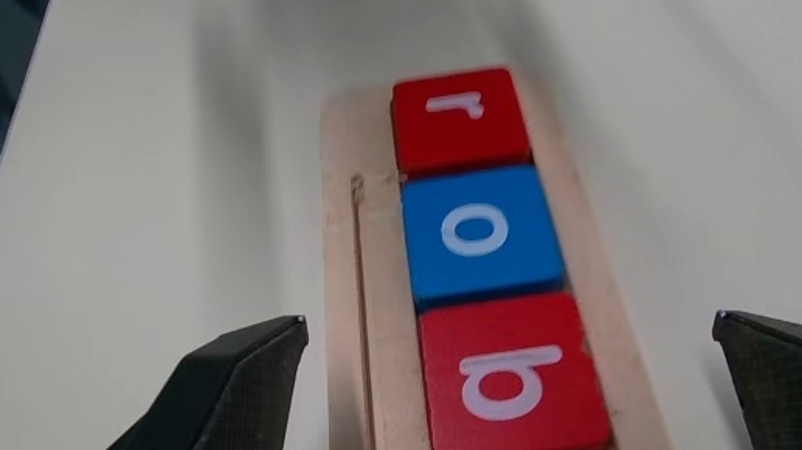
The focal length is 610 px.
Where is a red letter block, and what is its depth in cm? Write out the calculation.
Position in the image: (512, 390)
Edges: (427, 395), (594, 372)
Apparent span = √((594 - 427)² + (395 - 372)²) = 169 px
True span ≈ 3.2 cm
Distance = focal length · true span / apparent span = 610 · 3.2 / 169 = 11.6 cm
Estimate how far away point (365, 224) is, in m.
0.143
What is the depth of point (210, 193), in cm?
15.8
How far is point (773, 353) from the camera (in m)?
0.087
